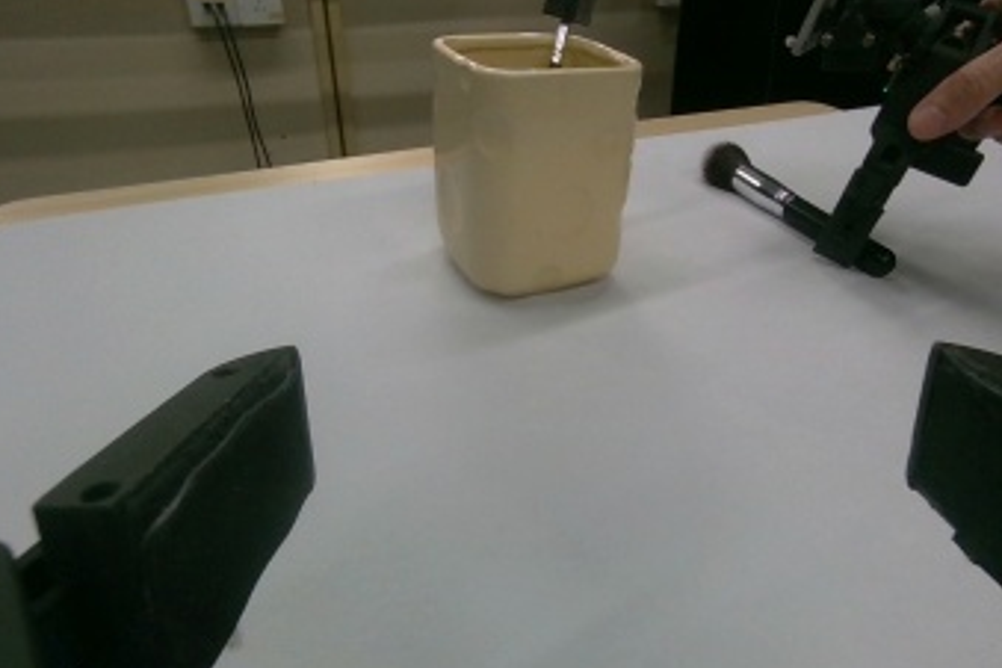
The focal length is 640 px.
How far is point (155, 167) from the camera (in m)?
1.305
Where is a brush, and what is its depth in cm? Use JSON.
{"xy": [775, 202], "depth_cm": 40.9}
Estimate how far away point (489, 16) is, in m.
1.548
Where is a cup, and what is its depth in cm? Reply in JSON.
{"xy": [533, 161], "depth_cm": 27.4}
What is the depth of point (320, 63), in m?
1.386
